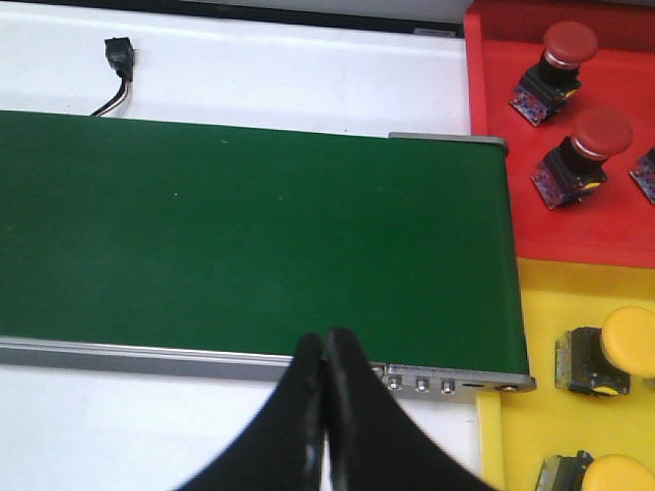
- the red tray at (608, 229) horizontal offset from tool tip (centimetres; positive means right): +20.7
- sideways and up-down fingertip shift to the yellow tray at (547, 421) (centimetres; positive means right and down): +13.6, +15.1
- the red tray at (608, 229) depth from viewpoint (centimetres): 38.0
- end effector lateral offset to the red button at (569, 41) (centimetres; count right as positive): +17.0
- end effector to the yellow tray at (547, 421) axial (centimetres): 16.0
- the yellow button at (628, 327) left-right offset relative to the gripper (centimetres; use signs: + is right): +15.7
